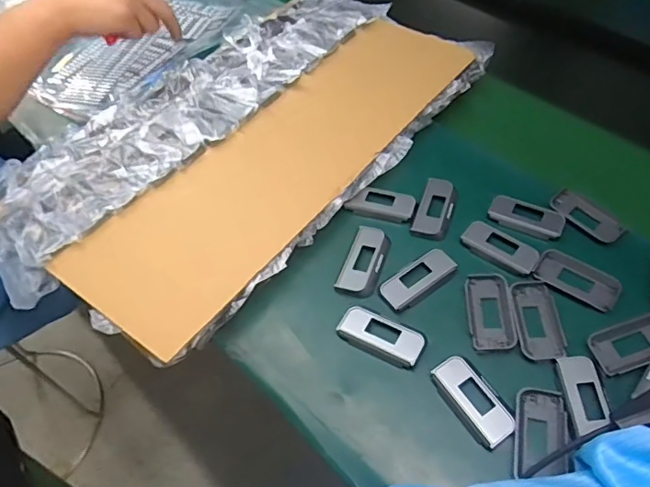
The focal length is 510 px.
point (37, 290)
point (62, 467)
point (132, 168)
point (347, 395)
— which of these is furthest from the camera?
point (62, 467)

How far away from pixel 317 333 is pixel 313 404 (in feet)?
0.21

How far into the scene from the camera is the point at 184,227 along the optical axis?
0.53 m

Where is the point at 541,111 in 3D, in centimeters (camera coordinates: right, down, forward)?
(30.0, -18.4, 67.7)

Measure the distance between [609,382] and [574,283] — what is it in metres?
0.10

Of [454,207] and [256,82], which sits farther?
[256,82]

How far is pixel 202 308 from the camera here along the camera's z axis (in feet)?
1.52

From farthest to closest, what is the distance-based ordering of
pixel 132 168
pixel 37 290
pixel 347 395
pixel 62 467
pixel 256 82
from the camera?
pixel 62 467 → pixel 256 82 → pixel 132 168 → pixel 37 290 → pixel 347 395

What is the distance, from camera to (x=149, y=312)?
46.5 centimetres

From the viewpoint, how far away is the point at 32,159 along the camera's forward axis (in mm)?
582

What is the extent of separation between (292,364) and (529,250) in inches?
9.54

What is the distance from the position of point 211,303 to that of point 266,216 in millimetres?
103

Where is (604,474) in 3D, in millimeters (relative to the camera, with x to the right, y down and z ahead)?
(168, 140, 289)

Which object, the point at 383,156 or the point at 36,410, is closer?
the point at 383,156

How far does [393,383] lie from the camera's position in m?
0.42

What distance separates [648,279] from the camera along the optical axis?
431mm

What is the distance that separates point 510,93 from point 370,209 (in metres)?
0.33

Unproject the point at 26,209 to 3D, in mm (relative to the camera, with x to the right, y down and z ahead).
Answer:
(-280, -32, 533)

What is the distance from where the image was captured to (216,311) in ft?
1.50

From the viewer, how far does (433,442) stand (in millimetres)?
390

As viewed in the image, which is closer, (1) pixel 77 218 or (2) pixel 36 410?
(1) pixel 77 218

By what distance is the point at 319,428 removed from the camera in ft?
1.33

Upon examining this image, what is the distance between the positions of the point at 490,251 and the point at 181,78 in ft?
1.39
